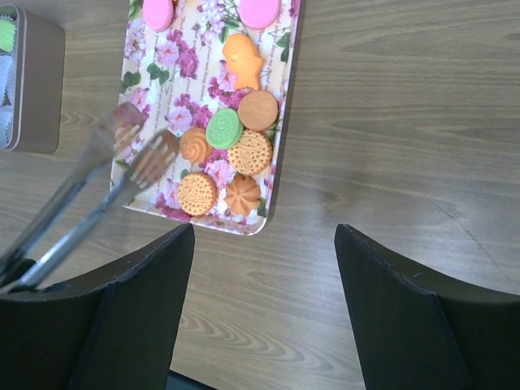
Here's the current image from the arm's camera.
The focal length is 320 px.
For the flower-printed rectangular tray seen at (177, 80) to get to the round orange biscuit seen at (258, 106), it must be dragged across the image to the right.
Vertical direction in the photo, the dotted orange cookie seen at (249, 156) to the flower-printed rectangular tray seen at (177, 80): up.
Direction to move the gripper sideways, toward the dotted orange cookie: left.
